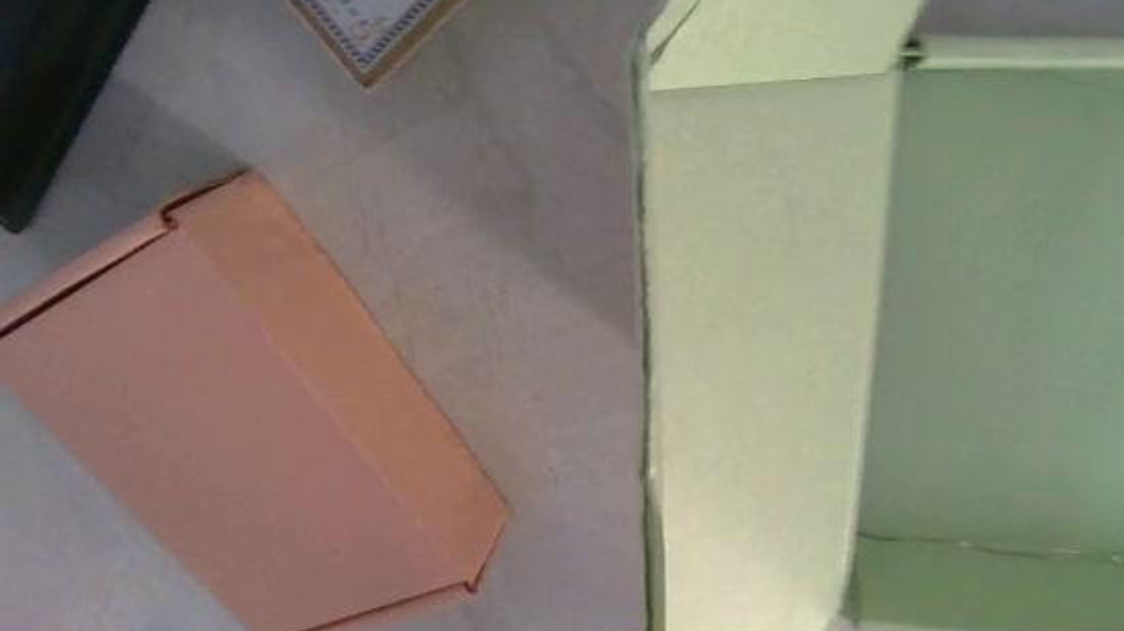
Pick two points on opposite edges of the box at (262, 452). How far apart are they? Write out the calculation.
Physical span ≈ 15.1 cm
Edge pixels: (106, 243), (386, 618)
Span in the image = √((386 − 106)² + (618 − 243)²) = 468 px
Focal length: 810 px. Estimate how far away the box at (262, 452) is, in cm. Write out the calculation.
Distance from the camera = focal length × physical span ÷ span in the image = 810 × 15.1 ÷ 468 = 26.1 cm
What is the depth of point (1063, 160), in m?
0.20
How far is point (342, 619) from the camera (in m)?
0.29
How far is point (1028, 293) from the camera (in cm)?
21.7
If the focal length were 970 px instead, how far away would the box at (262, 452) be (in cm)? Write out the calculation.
Distance from the camera = focal length × physical span ÷ span in the image = 970 × 15.1 ÷ 468 = 31.3 cm
